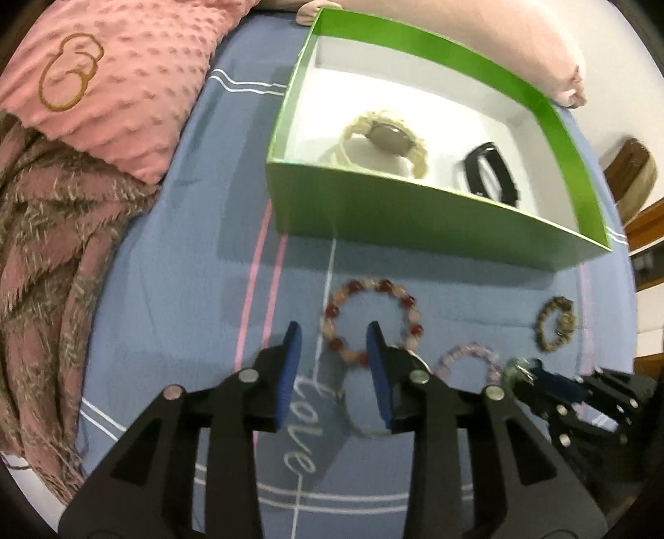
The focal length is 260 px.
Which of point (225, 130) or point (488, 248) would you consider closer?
point (488, 248)

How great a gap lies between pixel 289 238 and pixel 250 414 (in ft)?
0.369

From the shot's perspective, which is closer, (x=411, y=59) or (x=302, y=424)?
(x=302, y=424)

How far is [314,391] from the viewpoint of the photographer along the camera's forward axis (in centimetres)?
13.5

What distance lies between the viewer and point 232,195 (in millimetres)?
160

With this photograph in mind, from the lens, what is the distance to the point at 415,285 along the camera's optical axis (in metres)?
0.161

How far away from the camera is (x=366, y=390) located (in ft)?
0.457

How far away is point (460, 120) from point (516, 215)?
177 millimetres

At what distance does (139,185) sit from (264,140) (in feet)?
0.330

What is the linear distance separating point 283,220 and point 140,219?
0.363 feet

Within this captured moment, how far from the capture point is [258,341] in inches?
5.45

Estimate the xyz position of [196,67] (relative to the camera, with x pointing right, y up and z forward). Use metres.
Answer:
(-0.116, 0.169, 0.146)

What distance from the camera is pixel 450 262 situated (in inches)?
6.68

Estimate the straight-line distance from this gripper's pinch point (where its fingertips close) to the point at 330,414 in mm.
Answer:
54

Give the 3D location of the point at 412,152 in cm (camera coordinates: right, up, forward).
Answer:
(5.7, 7.9, 16.3)

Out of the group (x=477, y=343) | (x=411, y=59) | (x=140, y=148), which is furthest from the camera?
(x=411, y=59)

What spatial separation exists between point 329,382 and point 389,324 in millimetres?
51

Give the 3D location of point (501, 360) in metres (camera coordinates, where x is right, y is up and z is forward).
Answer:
(0.131, -0.074, 0.156)

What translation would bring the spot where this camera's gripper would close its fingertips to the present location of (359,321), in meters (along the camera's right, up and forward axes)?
(0.017, 0.000, 0.020)

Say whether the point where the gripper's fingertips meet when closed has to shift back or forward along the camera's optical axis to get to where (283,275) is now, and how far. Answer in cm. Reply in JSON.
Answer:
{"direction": "forward", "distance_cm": 2.0}

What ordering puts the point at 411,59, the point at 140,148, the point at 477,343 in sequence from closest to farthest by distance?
the point at 140,148, the point at 477,343, the point at 411,59

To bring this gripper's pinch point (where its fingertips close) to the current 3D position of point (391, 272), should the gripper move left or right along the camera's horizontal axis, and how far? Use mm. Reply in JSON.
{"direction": "right", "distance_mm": 38}

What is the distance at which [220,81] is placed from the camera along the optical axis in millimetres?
179

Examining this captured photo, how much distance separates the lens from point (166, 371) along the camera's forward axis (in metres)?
0.123

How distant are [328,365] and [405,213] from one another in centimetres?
9.4

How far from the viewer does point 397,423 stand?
0.063 metres

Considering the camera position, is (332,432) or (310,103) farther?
(310,103)
